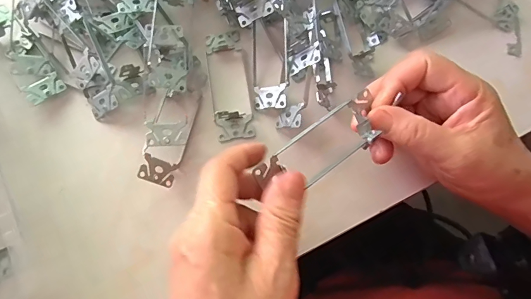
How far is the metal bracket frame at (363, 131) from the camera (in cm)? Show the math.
Opposite edges: (263, 189), (401, 92)
Physical size ≈ 11.8 cm
Size in pixels = sqrt((401 - 263)^2 + (189 - 92)^2) = 169 px
Focal length ≈ 370 px
Distance from the camera = focal length * physical size / size in pixels = 370 * 11.8 / 169 = 25.8 cm
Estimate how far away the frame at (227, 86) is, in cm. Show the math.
Opposite edges: (223, 33), (239, 139)
Physical size ≈ 9.7 cm
Size in pixels = sqrt((239 - 223)^2 + (139 - 33)^2) = 107 px
Distance from the camera = focal length * physical size / size in pixels = 370 * 9.7 / 107 = 33.5 cm
